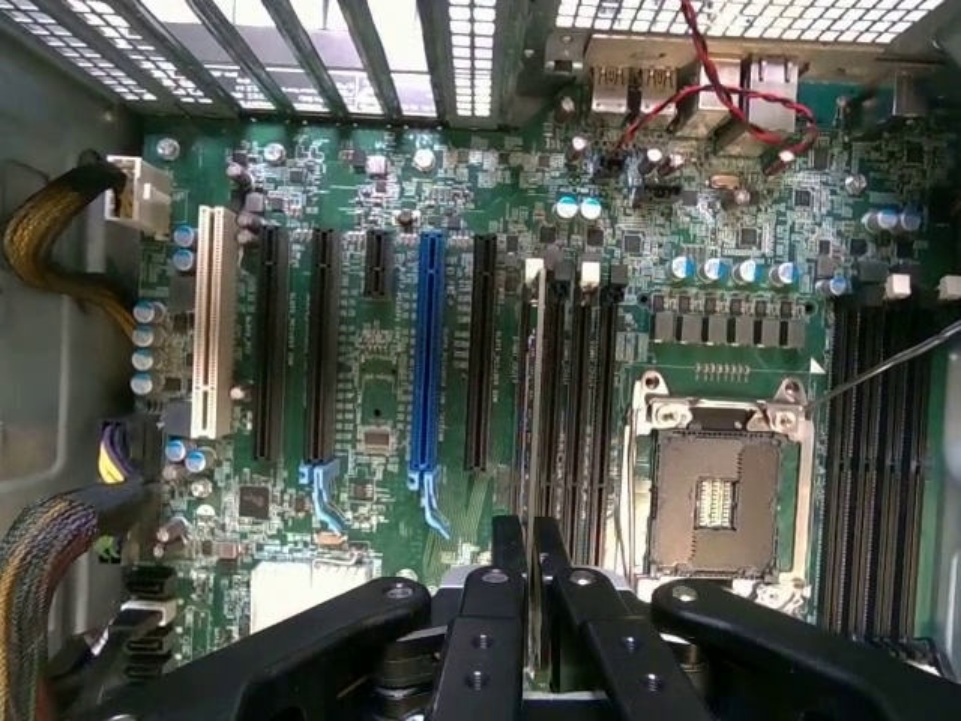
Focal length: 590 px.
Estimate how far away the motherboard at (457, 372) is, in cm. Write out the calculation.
Actual size ~ 27.3 cm
Endpoints: (134, 392), (833, 349)
Size in the image = sqrt((833 - 134)**2 + (392 - 349)**2) = 700 px
Depth = focal length * actual size / size in the image = 590 * 27.3 / 700 = 23.0 cm
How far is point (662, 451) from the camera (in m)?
0.233
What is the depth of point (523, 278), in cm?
23.3
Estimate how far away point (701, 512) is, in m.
0.234
